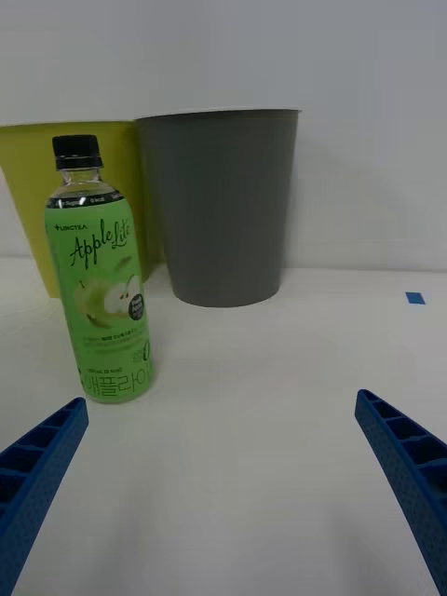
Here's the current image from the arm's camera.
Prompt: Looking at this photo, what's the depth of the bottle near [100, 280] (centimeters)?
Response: 26

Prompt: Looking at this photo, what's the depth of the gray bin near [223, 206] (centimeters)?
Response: 41

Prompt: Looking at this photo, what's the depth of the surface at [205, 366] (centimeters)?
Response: 35

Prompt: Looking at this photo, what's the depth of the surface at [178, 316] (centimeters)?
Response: 46

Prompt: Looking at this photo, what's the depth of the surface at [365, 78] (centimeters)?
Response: 48

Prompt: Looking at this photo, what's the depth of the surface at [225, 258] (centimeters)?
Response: 44

